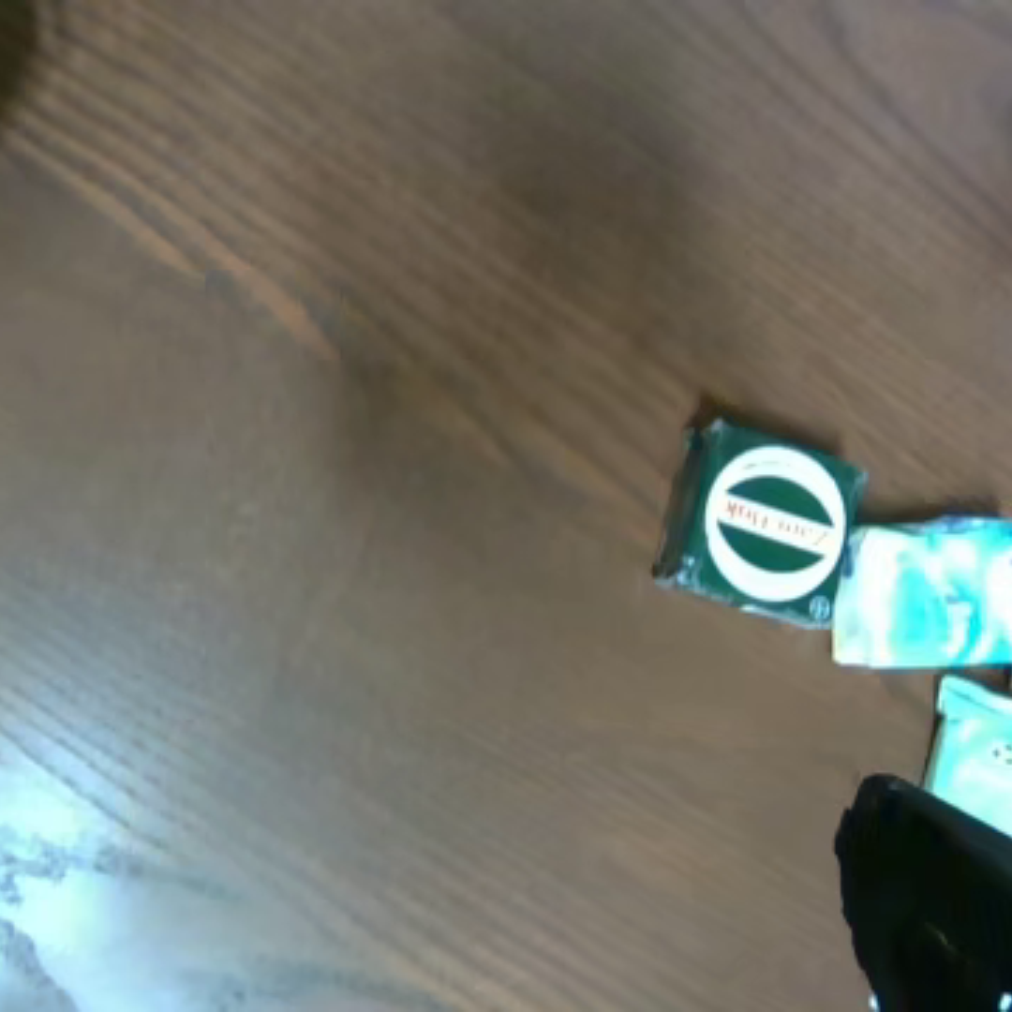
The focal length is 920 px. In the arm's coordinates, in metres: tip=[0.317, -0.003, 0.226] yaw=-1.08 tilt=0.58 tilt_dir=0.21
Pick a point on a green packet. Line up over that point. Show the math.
Green packet: pixel (763, 493)
Spot straight below the gripper: (273, 668)
Offset right in the image ≈ 0.174 m
Offset up in the image ≈ 0.065 m
Image right, in the arm's axes = (cos(yaw), sin(yaw)) = (cos(-1.08), sin(-1.08)) = (0.471, -0.882)
Image up, in the arm's axes = (-sin(yaw), cos(yaw)) = (0.882, 0.471)
Move = offset right * image right + offset up * image up = 0.174 * (0.471, -0.882) + 0.065 * (0.882, 0.471) = (0.139, -0.123) m
Goal = tip + move = (0.317, -0.003) + (0.139, -0.123) = (0.456, -0.126) m
Distance to move = sqrt(0.139^2 + (-0.123)^2) = 0.186 m
Lined up before the move (within 0.02 m)? 0.186 >= 0.02, so no
